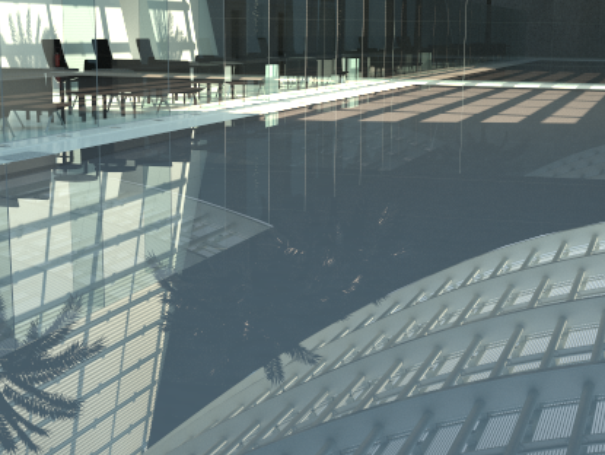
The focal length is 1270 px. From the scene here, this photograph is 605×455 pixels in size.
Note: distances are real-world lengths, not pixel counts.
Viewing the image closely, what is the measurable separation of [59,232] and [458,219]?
3291 millimetres

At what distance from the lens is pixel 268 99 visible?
27409 mm

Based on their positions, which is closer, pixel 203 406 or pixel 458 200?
pixel 203 406

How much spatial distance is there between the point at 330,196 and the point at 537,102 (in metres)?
17.5

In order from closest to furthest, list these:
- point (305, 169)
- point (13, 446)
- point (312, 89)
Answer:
point (13, 446), point (305, 169), point (312, 89)

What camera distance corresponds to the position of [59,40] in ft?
59.1

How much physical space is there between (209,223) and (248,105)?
49.9 feet

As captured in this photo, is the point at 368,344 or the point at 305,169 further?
the point at 305,169

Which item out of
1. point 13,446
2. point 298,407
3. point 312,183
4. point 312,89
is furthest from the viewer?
point 312,89

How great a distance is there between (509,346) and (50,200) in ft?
20.4

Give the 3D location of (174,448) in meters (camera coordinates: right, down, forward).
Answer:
(-0.48, 0.83, 4.72)

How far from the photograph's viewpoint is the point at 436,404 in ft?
17.4

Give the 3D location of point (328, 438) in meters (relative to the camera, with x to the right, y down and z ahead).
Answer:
(0.10, 0.81, 4.85)

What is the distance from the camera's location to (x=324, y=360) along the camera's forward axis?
6.02 metres

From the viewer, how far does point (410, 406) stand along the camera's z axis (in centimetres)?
529

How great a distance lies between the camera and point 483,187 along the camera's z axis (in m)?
13.0

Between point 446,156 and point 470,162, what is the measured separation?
28.3 inches

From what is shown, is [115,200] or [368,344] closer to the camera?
[368,344]

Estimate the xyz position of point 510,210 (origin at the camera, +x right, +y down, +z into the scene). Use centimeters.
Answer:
(184, -14, 1126)

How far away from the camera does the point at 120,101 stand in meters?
20.1

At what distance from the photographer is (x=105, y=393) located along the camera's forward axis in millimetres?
5448

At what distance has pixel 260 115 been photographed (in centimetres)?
2311

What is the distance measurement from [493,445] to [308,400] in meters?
0.92
